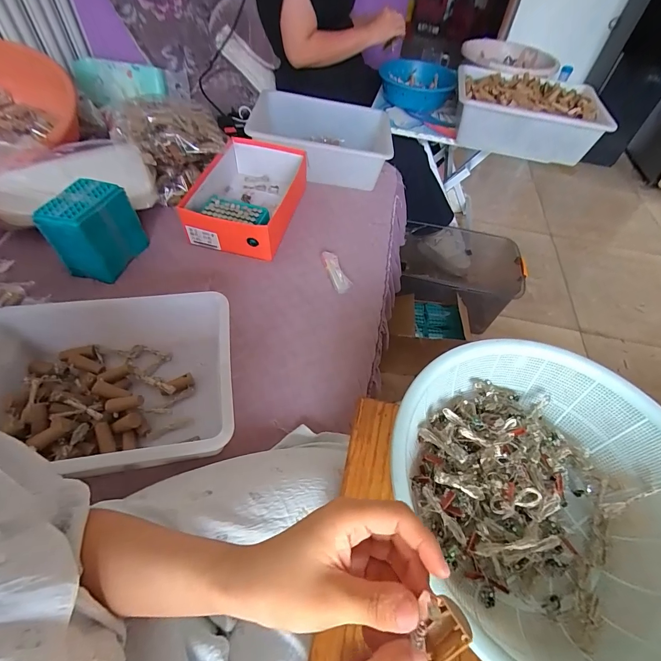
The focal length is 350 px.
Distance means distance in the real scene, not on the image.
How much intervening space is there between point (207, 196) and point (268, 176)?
0.22 m

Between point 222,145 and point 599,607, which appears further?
point 222,145

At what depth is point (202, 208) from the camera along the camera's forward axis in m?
0.74

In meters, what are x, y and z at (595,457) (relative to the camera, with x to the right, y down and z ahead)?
(0.335, 0.159, 0.443)

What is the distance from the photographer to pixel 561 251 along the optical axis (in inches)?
64.35

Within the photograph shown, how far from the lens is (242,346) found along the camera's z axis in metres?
0.63

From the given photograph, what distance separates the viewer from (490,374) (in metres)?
0.47

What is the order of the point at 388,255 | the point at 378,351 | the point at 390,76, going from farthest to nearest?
the point at 390,76 → the point at 388,255 → the point at 378,351

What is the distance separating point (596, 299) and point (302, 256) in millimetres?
1347

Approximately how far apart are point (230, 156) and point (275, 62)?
0.49 meters

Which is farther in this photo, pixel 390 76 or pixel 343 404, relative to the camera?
pixel 390 76

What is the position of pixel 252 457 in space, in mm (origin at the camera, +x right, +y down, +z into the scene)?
(-110, 177, 506)

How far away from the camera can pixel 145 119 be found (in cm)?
72.2

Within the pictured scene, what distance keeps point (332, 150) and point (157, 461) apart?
2.471 feet

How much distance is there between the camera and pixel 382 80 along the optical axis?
3.983 feet

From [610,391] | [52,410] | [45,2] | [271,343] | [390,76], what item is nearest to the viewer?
[610,391]

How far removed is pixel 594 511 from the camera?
41.3cm

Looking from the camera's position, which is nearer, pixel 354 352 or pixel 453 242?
pixel 354 352

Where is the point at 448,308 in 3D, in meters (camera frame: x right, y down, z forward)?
(0.388, -0.075, 1.146)

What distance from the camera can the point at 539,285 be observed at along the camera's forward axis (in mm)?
1450

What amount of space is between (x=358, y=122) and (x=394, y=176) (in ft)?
0.61

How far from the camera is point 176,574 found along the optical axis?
0.761ft

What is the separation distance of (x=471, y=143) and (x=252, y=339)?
2.984 ft
